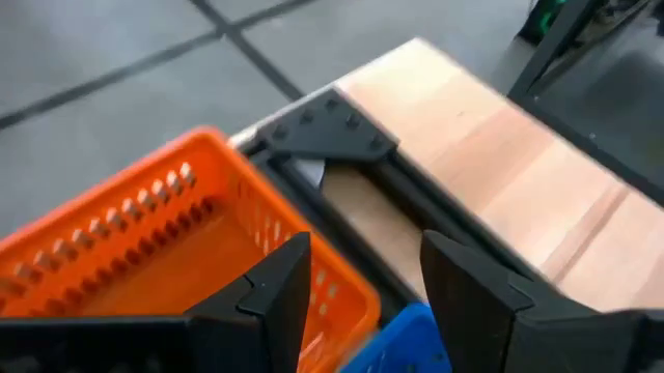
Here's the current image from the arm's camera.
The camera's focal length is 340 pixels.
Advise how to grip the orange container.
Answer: Pinch its rim gently.
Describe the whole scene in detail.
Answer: An orange plastic basket with slotted sides sits at the left, with part of a blue container near the bottom centre. Beside them is a light wooden surface with a black frame and a bolted corner plate, above a grey tiled floor. Two dark gripper fingers reach in from the bottom edge.
Compute the depth of the spot at [89, 149] in camera coordinates. (in centimeters) Roughly is fine. Leave out the unit.
Answer: 111
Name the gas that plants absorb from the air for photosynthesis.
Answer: Carbon dioxide
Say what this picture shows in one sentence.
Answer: A gripper's dark fingers hover over an orange basket and a blue container beside a wooden surface with a black frame.
What distance is the blue basket seen at [399, 340] from the camera at? (in centimeters) Roughly is fine. Leave out the unit.
Answer: 12
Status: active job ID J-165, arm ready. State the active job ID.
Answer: J-165
How far does the camera sit from the spot at [408, 19]? (in centimeters) Roughly is fine. Leave out the unit.
Answer: 154
